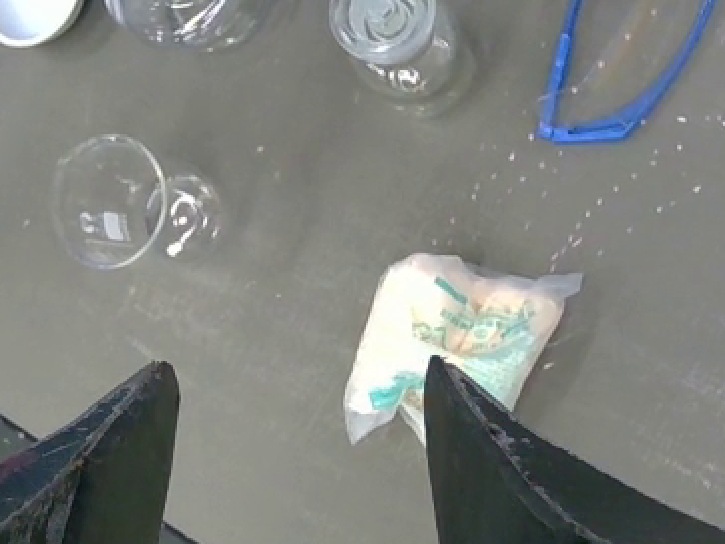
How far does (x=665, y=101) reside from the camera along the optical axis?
0.34 metres

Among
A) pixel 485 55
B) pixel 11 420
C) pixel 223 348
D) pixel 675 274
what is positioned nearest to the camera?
pixel 675 274

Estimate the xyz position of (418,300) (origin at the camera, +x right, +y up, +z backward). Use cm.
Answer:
(2.3, -1.2, -32.9)

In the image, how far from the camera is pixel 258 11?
372mm

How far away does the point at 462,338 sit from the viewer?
33.0cm

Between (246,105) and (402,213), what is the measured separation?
3.85 inches

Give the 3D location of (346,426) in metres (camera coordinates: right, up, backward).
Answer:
(-0.008, -0.073, -0.372)

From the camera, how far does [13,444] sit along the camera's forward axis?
41.8 centimetres

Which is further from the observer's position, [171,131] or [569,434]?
[171,131]

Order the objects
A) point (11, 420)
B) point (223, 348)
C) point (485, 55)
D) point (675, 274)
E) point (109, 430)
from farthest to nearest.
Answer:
point (11, 420) > point (223, 348) > point (485, 55) > point (675, 274) > point (109, 430)

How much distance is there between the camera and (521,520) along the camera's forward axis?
0.08m

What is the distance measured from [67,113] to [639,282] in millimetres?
302

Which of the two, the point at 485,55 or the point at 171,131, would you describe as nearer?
the point at 485,55

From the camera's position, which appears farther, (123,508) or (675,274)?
(675,274)

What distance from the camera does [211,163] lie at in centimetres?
39.5

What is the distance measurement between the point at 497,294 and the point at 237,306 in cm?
12.8

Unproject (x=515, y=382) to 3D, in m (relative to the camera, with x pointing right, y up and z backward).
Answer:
(0.061, -0.045, -0.321)

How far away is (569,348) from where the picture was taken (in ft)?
1.14

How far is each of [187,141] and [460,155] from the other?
140 millimetres

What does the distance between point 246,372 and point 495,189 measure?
148 millimetres

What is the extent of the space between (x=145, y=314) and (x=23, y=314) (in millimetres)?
77

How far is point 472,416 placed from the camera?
113mm

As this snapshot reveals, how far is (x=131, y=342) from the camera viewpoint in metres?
0.40
